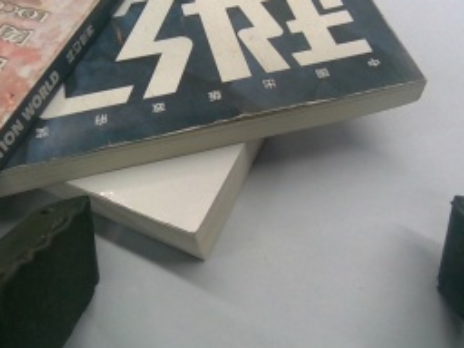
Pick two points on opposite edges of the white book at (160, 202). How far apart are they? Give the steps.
Physical span: about 2.0 cm
Edge pixels: (152, 164), (170, 245)
Span in the image = sqrt((170 - 152)^2 + (245 - 164)^2) = 83 px
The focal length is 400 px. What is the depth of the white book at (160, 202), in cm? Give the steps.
Depth = focal length * physical span / span in the image = 400 * 2.0 / 83 = 9.6 cm
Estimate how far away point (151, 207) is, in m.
0.09
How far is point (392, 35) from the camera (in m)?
0.10
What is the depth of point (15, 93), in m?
0.08
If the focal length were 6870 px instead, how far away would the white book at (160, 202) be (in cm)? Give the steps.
Depth = focal length * physical span / span in the image = 6870 * 2.0 / 83 = 165.5 cm
